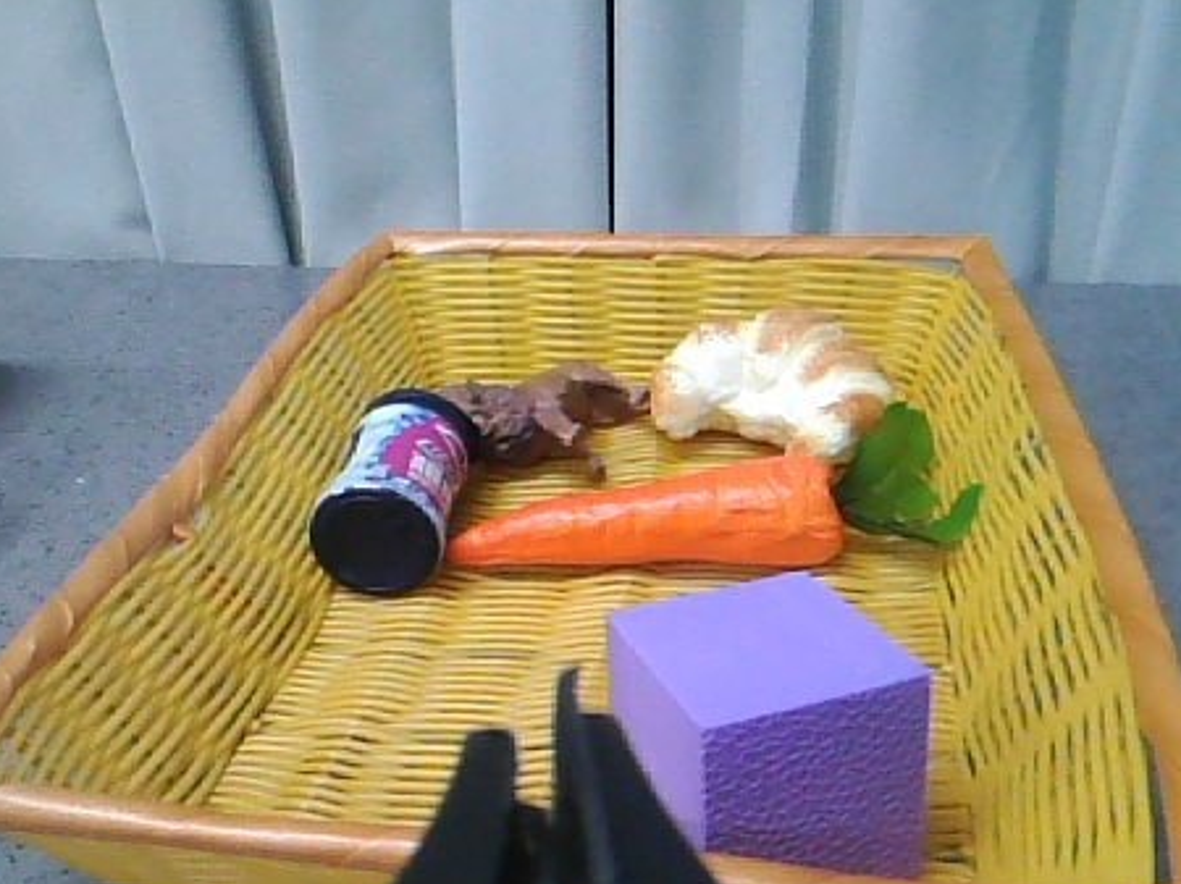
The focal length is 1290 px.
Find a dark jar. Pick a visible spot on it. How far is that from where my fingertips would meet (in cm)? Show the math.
Where the fingertips would meet: pixel (554, 822), depth ≈ 11.7 cm
Dark jar: pixel (381, 512), depth ≈ 44.1 cm
Forward = object depth - fingertip depth = 44.1 - 11.7 = 32.4 cm
Right of the fingertips ≈ -5.1 cm
Down from the fingertips ≈ -1.7 cm
Distance = √(forward² + right² + down²) = √(32.4² + (-5.1)² + (-1.7)²) = 32.8 cm
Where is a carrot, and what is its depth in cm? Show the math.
Pixel: (767, 510)
Edge pixels: (515, 510), (838, 510)
Apparent size = 838 - 515 = 323 px
Real size ≈ 11.5 cm
Depth = focal length · real size / apparent size = 1290 · 11.5 / 323 = 45.9 cm
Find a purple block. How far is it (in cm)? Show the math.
Pixel: (772, 709)
Edge pixels: (616, 714), (928, 727)
Apparent size = √((928 - 616)² + (727 - 714)²) = 312 px
Real size ≈ 7.7 cm
Depth = focal length · real size / apparent size = 1290 · 7.7 / 312 = 31.8 cm
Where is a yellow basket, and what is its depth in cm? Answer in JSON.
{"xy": [224, 733], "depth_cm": 38.9}
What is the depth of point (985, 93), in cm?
66.1
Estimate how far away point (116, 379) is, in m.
0.648
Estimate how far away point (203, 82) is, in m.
0.724
